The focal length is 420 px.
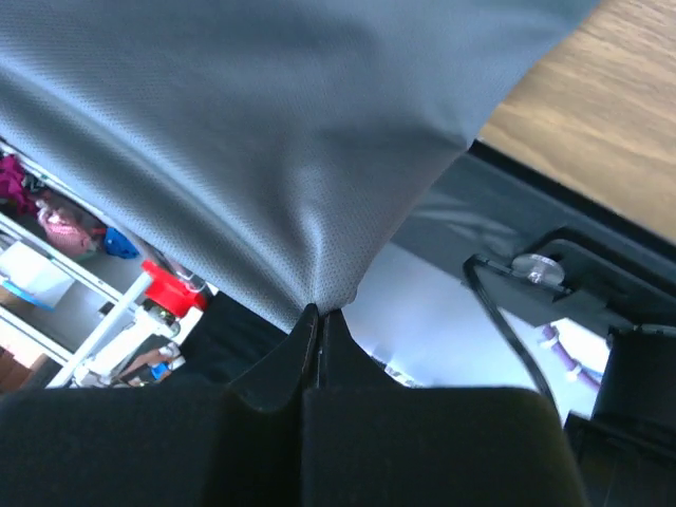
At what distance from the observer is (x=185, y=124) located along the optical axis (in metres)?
0.149

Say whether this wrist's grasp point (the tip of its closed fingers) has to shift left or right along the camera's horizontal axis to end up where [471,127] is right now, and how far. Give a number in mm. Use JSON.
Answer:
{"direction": "right", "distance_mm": 61}

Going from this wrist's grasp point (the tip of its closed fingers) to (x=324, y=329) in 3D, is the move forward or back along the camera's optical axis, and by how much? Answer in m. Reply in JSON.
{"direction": "back", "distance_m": 0.033}

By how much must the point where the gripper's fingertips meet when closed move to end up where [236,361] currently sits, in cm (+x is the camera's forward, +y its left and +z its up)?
(67.1, 20.2, -19.0)

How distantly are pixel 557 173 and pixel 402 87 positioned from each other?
0.084 meters

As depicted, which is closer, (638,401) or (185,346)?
(638,401)

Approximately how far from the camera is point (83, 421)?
32 mm

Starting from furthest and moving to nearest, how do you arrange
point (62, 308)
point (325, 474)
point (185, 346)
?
1. point (62, 308)
2. point (185, 346)
3. point (325, 474)

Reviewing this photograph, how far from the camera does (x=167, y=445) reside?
3.1cm

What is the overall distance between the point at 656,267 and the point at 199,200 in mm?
217

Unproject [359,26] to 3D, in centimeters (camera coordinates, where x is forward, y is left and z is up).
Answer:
(15.4, -0.7, 8.6)

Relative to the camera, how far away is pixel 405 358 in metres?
0.589

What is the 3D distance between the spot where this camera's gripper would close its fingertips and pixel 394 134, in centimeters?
7.6

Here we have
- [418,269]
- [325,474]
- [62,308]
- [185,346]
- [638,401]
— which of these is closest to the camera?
[325,474]

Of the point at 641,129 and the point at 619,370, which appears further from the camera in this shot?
the point at 619,370

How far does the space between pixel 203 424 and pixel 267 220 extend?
11.2 centimetres

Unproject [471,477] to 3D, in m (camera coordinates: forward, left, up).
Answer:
(0.029, -0.009, -0.016)

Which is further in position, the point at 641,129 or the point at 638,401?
the point at 638,401

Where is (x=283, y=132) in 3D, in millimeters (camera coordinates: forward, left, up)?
(158, 22, 47)

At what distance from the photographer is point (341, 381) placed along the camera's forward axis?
0.079m

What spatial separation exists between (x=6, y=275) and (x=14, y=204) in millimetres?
504

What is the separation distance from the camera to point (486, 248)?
0.869 ft

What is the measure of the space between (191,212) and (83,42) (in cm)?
7.3

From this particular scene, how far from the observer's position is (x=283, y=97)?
0.160 meters

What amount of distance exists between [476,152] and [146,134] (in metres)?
0.148

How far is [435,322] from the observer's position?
0.417m

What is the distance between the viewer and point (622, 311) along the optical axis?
0.776ft
